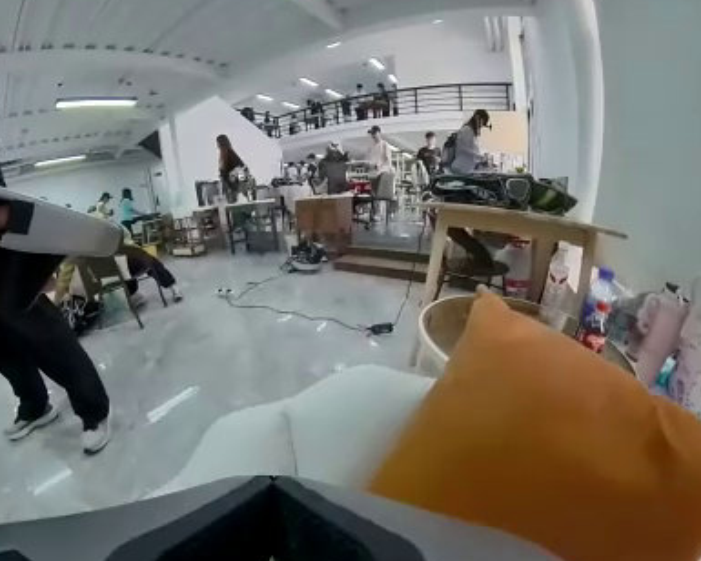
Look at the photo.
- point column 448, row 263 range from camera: 161.5 cm
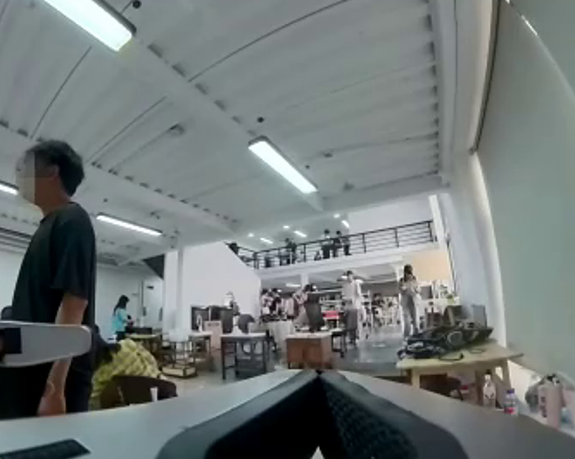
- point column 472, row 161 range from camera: 218.5 cm
